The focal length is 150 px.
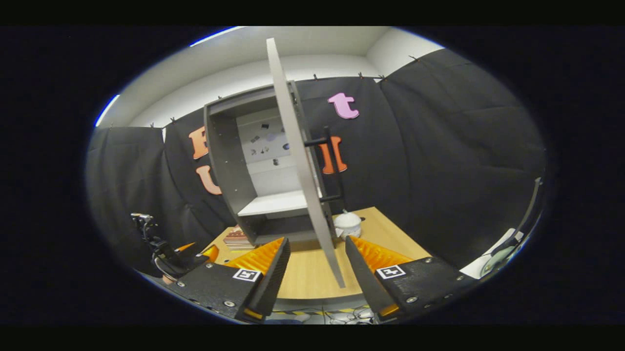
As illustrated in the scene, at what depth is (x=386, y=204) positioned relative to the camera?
1.072 meters

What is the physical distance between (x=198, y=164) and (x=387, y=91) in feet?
5.481

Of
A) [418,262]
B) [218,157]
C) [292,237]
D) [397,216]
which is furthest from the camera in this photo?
[397,216]

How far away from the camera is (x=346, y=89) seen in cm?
81.9

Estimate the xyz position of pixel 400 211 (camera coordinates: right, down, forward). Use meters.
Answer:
(0.763, 0.238, 1.097)

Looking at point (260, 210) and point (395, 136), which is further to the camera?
point (395, 136)

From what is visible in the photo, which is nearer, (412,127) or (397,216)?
(412,127)

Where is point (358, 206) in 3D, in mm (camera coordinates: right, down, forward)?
(346, 166, 1077)

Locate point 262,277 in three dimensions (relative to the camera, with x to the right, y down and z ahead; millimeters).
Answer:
(-33, 67, 74)

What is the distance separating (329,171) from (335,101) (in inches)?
22.81

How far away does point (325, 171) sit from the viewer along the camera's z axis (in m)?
0.940

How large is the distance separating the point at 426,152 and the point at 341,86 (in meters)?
0.832

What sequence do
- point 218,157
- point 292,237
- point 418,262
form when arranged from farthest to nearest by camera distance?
1. point 292,237
2. point 218,157
3. point 418,262

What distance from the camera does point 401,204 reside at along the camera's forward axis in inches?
42.41

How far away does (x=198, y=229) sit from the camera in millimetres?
1027

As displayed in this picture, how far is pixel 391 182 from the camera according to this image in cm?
102.0

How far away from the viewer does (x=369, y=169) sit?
0.995 meters

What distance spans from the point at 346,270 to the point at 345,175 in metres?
0.703

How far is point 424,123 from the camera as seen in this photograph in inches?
27.42

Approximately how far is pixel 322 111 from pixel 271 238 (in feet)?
3.149

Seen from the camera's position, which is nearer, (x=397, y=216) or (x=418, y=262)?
(x=418, y=262)

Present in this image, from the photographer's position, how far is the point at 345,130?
920mm

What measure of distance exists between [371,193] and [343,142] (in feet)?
1.570
